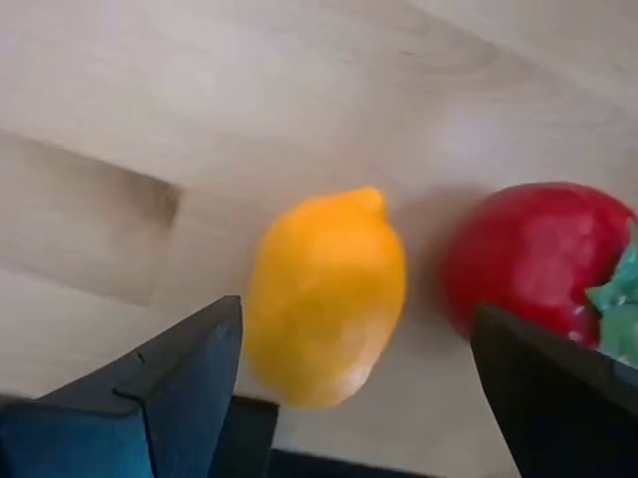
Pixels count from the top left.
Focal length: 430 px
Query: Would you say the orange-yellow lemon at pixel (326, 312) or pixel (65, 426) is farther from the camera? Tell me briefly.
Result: Looks like the orange-yellow lemon at pixel (326, 312).
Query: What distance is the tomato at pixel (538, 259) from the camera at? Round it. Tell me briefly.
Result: The camera is 5 inches from the tomato at pixel (538, 259).
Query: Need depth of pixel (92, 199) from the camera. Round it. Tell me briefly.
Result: Looks like 6 inches.
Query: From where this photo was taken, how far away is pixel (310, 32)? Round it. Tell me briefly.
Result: Around 6 inches.
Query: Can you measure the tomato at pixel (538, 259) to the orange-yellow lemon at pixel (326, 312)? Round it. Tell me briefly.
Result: It's about 3 inches.
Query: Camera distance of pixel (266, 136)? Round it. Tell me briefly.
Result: 6 inches from the camera.
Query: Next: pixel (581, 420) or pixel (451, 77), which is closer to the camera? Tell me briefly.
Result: That would be pixel (581, 420).
